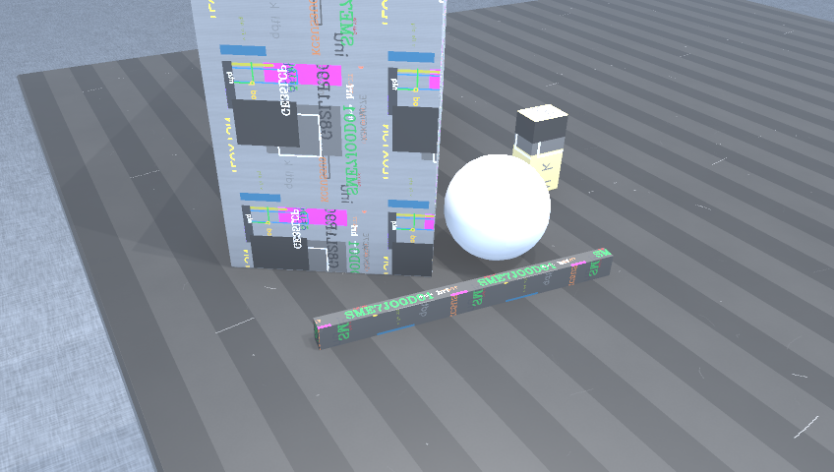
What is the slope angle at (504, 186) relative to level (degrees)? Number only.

37

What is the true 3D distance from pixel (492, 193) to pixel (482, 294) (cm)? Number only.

5.0

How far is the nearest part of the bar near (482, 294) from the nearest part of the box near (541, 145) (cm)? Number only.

8.2

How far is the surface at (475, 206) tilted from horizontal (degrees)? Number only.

64

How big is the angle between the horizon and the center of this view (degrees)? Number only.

33

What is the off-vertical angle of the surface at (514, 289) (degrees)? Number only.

0

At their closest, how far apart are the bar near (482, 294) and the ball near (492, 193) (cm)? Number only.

1.0

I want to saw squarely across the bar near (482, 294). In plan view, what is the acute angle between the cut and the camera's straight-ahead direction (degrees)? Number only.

23

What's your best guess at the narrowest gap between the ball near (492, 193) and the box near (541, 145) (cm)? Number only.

4.0

